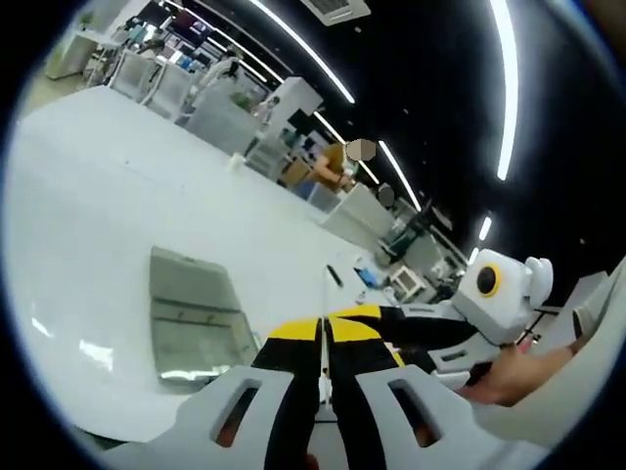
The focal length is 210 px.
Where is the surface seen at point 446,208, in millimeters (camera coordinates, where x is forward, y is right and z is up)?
(4688, 3217, 486)

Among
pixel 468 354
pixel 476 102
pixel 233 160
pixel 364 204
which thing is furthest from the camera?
pixel 476 102

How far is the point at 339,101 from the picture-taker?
14.879 feet

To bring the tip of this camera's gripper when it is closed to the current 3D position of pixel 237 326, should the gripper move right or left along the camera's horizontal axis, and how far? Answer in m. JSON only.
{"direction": "left", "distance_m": 0.142}

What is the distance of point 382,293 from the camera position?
1.130 metres

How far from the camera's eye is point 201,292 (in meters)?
0.303

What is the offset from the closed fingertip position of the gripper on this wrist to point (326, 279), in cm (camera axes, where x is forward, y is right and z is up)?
(64.2, 1.6, -14.8)

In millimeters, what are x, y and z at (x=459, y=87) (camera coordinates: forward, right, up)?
(1794, 1781, 1811)

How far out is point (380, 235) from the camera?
1.814 metres

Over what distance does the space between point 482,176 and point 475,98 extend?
1568 mm

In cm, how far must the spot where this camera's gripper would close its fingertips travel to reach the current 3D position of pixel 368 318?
5.4

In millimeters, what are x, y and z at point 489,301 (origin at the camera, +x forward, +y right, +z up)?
(116, 132, -59)

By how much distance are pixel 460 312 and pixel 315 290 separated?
20.78 inches

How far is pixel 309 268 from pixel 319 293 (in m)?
0.114

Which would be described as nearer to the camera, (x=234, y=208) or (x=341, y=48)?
(x=234, y=208)

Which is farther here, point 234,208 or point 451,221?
point 451,221

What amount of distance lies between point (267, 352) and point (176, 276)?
0.311m

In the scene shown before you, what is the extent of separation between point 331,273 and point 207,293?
0.583 meters

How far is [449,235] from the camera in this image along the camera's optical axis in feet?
16.266

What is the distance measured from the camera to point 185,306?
24.1 centimetres

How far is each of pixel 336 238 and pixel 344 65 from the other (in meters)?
3.635

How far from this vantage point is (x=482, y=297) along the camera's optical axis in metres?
0.125

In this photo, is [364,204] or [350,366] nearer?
[350,366]

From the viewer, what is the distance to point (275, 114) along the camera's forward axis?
13.602 feet

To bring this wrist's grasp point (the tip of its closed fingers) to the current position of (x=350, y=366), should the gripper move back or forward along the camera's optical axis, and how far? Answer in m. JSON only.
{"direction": "back", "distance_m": 0.063}

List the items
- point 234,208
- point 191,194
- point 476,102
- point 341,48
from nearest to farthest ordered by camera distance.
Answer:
point 191,194
point 234,208
point 476,102
point 341,48

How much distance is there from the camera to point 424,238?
4972 millimetres
